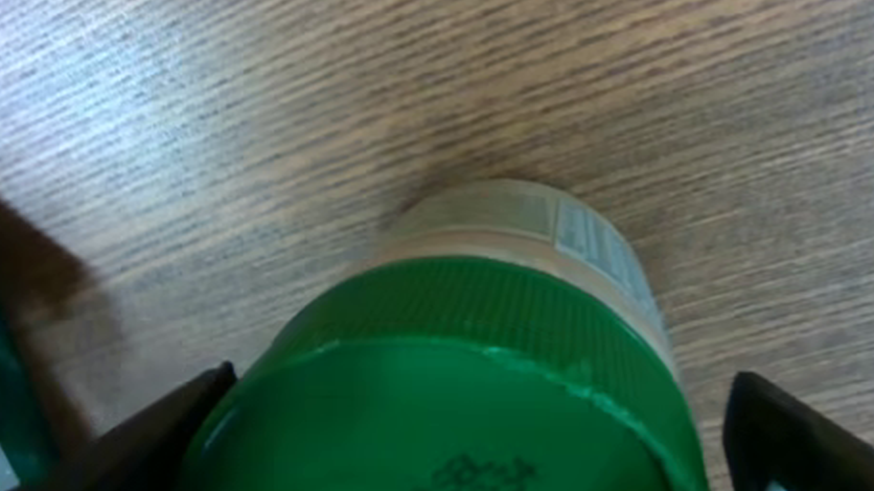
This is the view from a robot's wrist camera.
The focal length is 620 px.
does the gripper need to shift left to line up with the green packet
Yep.
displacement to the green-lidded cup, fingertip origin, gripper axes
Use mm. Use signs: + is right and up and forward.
-2, 25, -24
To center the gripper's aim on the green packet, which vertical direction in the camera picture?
down
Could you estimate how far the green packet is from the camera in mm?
163
